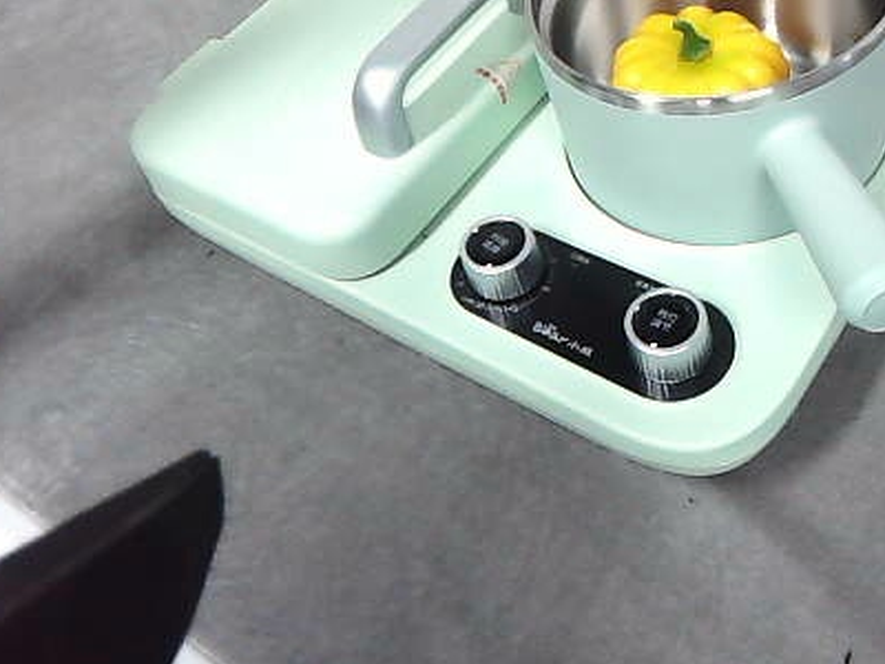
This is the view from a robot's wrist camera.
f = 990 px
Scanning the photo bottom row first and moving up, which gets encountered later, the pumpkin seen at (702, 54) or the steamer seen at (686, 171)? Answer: the pumpkin
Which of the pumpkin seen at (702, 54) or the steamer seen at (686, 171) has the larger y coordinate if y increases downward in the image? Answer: the steamer
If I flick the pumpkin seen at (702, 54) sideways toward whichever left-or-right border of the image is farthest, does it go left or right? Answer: left
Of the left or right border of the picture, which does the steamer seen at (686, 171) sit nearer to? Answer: right
